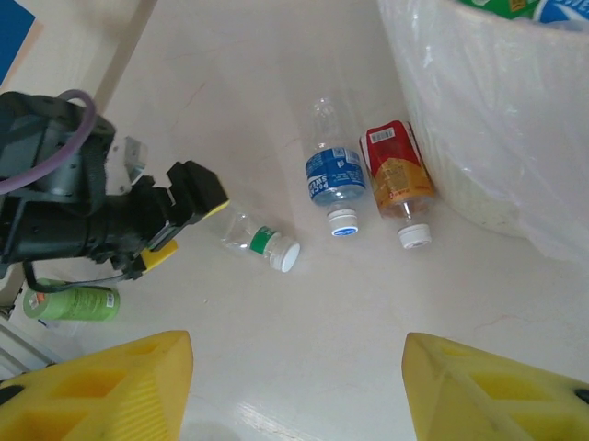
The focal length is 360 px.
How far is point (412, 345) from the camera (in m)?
0.09
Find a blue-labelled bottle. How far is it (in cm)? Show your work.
Position in the image: (334, 169)
Edges: (306, 171), (360, 162)
Apparent size = sqrt((360 - 306)^2 + (171 - 162)^2) = 55 px
True size: about 6.0 cm
Distance = focal length * true size / apparent size = 360 * 6.0 / 55 = 39.3 cm
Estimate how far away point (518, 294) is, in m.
0.35
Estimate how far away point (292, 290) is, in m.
0.43
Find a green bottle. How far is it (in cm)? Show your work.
Position in the image: (95, 303)
Edges: (71, 288), (71, 319)
Apparent size = 319 - 288 = 31 px
True size: about 4.0 cm
Distance = focal length * true size / apparent size = 360 * 4.0 / 31 = 46.5 cm
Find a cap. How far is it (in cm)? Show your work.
Position in the image: (414, 236)
Edges: (400, 240), (429, 232)
Apparent size = sqrt((429 - 400)^2 + (240 - 232)^2) = 30 px
True size: about 2.8 cm
Distance = focal length * true size / apparent size = 360 * 2.8 / 30 = 33.6 cm
